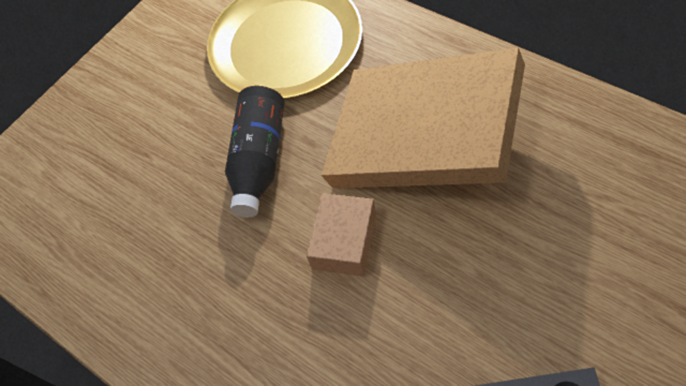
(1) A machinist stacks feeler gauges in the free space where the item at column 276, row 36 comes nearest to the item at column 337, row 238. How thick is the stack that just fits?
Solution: 0.157 meters
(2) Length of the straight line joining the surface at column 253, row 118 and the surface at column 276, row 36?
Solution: 0.181 meters
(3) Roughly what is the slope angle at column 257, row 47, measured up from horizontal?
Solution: 0 degrees
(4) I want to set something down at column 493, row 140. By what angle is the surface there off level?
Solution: 20 degrees
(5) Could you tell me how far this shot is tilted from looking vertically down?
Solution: 31 degrees
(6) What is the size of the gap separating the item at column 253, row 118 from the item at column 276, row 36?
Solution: 0.012 meters
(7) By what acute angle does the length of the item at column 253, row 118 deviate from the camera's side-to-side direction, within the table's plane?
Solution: 86 degrees
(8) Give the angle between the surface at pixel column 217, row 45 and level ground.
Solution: 26 degrees
